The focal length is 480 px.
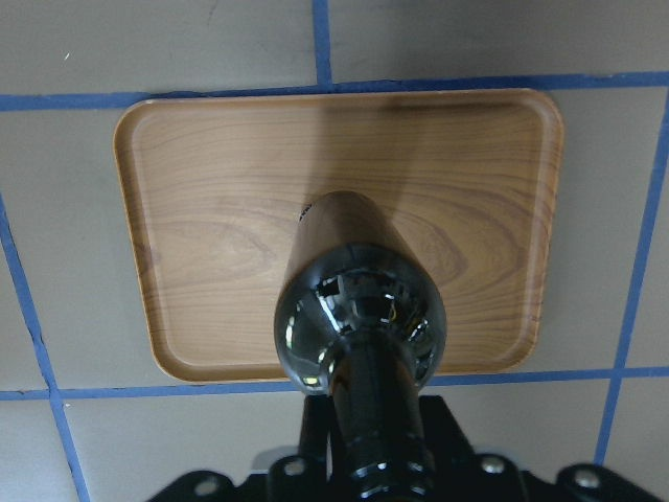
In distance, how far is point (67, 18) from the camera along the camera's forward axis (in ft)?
1.02

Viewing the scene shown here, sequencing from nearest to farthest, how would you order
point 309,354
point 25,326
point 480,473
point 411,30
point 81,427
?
point 480,473 → point 309,354 → point 411,30 → point 25,326 → point 81,427

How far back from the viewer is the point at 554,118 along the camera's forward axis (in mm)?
336

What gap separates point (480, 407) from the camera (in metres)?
0.43

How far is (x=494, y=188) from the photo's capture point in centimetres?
35.5

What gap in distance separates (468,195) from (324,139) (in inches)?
4.45

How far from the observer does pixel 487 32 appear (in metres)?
0.32

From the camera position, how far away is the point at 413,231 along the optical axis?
36.7 cm

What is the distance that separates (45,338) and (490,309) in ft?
1.19

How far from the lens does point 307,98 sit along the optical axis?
33.1cm

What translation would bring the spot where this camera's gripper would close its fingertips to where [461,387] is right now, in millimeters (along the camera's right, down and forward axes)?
(95, 59, 261)

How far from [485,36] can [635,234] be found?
19.2 cm

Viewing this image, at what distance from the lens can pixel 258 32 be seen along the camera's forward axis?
317 millimetres

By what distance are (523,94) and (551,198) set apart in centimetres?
7.9

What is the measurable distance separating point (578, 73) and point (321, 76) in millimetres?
175

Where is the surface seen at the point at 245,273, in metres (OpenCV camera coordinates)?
(-0.071, 0.016, 0.376)

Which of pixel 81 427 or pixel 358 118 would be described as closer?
pixel 358 118

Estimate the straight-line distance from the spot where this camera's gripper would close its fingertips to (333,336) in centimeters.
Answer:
3.7

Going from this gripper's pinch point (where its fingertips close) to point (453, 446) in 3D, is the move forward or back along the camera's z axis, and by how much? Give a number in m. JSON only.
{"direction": "back", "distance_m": 0.035}

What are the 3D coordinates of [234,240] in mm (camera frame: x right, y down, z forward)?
(-77, -10, 366)

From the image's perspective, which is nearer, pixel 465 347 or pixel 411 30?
pixel 411 30

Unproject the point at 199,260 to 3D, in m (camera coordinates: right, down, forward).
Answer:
(-0.106, 0.006, 0.371)

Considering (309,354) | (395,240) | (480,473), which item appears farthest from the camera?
(395,240)

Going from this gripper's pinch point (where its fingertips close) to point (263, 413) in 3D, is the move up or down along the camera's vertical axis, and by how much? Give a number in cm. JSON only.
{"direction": "down", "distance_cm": 8.4}

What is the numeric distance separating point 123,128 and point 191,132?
1.78 inches

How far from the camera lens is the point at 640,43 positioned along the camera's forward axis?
0.32 metres

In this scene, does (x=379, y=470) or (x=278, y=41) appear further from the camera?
(x=278, y=41)
